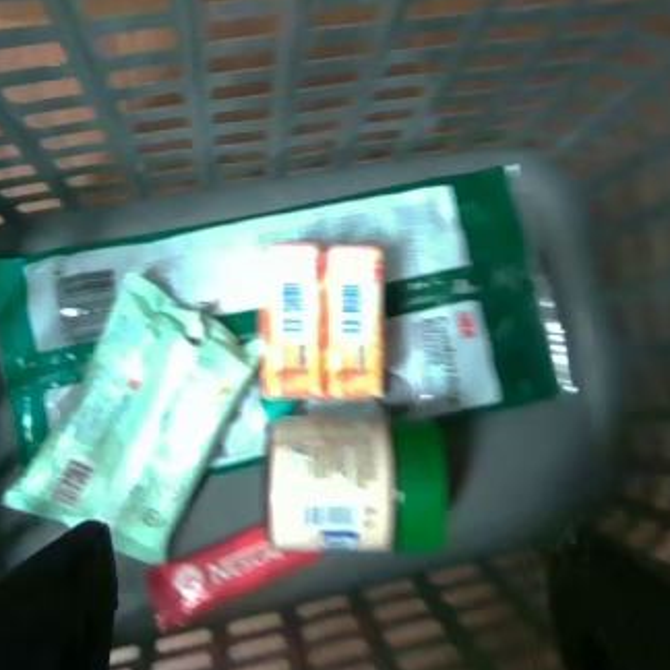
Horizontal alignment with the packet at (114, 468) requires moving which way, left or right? left
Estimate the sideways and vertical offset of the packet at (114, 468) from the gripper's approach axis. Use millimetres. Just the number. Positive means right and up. [-108, -143]
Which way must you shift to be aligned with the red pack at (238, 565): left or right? left
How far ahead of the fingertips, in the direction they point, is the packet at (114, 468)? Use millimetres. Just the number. 200
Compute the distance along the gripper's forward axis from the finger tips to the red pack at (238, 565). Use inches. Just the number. 7.6
